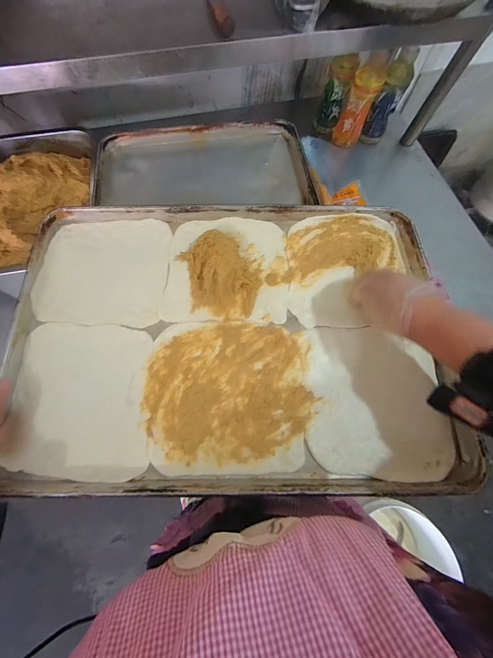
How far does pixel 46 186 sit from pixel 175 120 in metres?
0.525

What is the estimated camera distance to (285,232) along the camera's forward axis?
479 mm

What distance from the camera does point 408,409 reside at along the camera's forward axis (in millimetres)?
427

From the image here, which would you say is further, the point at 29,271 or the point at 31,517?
the point at 31,517

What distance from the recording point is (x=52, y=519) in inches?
45.25

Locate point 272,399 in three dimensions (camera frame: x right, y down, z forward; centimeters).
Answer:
(3.2, 8.8, 40.6)

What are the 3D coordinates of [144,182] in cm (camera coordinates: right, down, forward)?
(-20.5, -29.5, 53.8)

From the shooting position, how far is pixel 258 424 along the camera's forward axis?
395 millimetres

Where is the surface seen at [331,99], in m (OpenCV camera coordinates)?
(0.223, -0.608, 0.719)

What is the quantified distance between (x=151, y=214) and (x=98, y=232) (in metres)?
0.096

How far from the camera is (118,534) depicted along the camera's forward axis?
3.917 feet

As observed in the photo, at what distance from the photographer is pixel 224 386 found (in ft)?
1.330

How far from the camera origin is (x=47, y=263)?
42.9 cm

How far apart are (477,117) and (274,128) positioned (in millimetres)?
1085

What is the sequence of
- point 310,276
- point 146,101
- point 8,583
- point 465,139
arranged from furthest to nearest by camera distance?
point 465,139 > point 8,583 > point 146,101 > point 310,276

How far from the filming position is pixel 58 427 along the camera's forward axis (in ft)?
1.232

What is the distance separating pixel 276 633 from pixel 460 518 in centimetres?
147.2

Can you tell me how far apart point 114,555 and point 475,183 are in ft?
6.780

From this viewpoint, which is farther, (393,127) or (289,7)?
(393,127)

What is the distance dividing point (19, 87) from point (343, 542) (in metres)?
0.787

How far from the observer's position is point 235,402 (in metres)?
0.401

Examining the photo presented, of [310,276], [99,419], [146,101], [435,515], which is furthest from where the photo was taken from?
[435,515]

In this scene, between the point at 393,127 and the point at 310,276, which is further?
the point at 393,127
